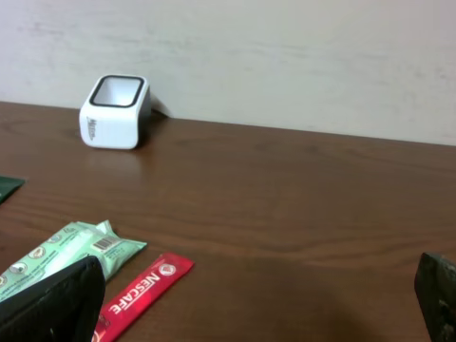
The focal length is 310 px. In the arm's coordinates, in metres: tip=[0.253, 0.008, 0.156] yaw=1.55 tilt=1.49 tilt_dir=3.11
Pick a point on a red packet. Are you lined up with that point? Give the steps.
Red packet: pixel (121, 312)
Going straight down, the gripper lands: below the image
Gap right in the image ~ -0.099 m
Gap up in the image ~ 0.093 m
Image right, in the arm's axes = (cos(yaw), sin(yaw)) = (cos(1.55), sin(1.55)) = (0.021, 1.000)
Image up, in the arm's axes = (-sin(yaw), cos(yaw)) = (-1.000, 0.021)
Move = gap right * image right + gap up * image up = -0.099 * (0.021, 1.000) + 0.093 * (-1.000, 0.021) = (-0.095, -0.097) m
New position = tip + move = (0.253, 0.008) + (-0.095, -0.097) = (0.158, -0.089) m
Length of the move = sqrt((-0.095)**2 + (-0.097)**2) = 0.136 m
Lined up (within 0.02 m)? 0.136 >= 0.02, so no
